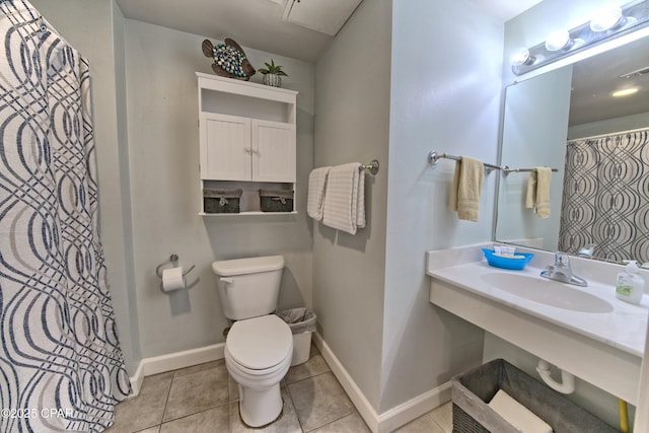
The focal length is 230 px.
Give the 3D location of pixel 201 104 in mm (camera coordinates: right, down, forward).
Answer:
(-768, -695, 1459)

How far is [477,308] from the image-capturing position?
105 cm

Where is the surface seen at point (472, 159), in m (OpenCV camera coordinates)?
(0.78, -0.30, 1.24)

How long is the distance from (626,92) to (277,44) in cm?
190

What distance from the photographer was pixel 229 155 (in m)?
1.52

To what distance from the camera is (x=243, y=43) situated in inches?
64.9

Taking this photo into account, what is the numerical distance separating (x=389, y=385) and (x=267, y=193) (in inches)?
53.1

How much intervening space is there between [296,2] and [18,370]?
1998mm

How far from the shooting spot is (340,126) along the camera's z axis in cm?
151

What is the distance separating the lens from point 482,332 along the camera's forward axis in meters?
1.49

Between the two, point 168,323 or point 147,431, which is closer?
point 147,431

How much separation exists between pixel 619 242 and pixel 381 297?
1108 millimetres

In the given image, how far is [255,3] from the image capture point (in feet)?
4.26

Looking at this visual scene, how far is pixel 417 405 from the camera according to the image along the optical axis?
130cm

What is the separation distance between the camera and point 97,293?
123 cm

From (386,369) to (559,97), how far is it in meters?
1.72

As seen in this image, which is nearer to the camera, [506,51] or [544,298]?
[544,298]

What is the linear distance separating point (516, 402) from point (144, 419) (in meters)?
1.96

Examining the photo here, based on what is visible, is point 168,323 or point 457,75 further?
point 168,323

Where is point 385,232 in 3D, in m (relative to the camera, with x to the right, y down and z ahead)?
(0.30, 0.08, 1.13)

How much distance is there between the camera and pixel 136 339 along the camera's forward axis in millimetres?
1529
